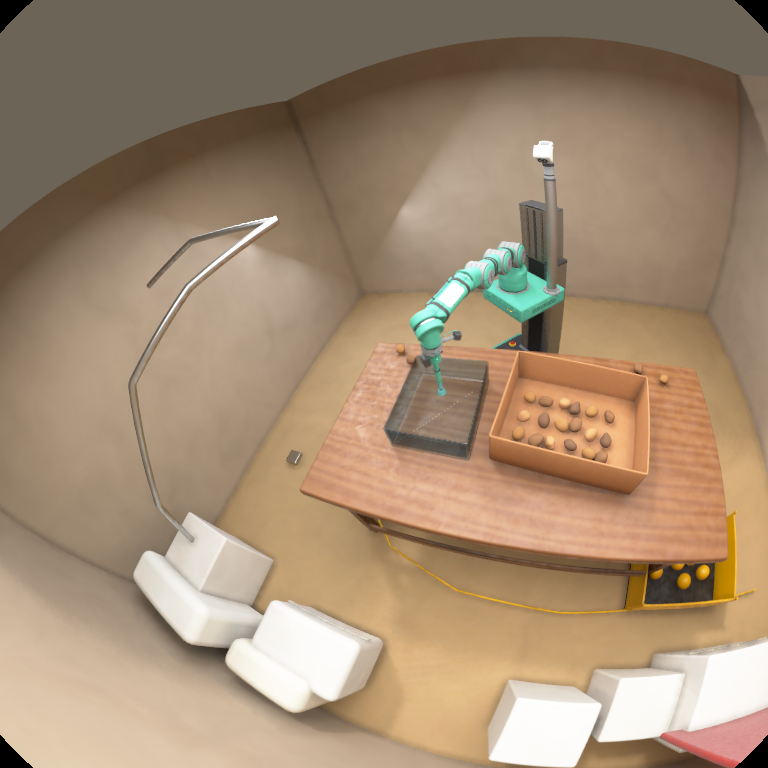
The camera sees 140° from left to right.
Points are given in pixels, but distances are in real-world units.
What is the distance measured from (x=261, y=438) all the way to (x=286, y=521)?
78.8 cm

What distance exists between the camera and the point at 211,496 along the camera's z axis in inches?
76.70

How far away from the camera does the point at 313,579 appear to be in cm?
155.6

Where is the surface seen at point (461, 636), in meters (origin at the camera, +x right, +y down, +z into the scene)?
(0.380, 1.237, 1.154)

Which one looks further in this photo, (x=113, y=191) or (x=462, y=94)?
(x=462, y=94)

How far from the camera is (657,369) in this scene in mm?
1050

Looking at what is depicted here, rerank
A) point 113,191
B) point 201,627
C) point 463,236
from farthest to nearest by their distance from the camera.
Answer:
1. point 463,236
2. point 113,191
3. point 201,627

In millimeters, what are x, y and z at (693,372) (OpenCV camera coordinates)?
(1453, -54, 959)

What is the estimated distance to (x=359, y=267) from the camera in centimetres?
329.8

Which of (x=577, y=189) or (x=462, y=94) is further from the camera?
(x=577, y=189)

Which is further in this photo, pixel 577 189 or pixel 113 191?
pixel 577 189

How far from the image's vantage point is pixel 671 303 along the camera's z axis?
2.056 metres

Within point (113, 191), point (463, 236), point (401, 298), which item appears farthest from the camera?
point (401, 298)

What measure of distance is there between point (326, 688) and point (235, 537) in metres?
1.280

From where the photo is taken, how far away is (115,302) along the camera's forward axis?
1238mm

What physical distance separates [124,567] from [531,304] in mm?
2784

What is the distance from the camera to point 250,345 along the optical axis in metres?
2.218

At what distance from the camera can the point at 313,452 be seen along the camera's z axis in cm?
220.9

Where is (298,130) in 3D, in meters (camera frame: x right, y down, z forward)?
(-0.805, -2.386, 2.199)

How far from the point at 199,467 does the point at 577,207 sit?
3.501 meters

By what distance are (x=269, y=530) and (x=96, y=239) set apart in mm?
2079

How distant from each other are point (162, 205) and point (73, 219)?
0.591 metres

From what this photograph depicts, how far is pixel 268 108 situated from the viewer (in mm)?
1824
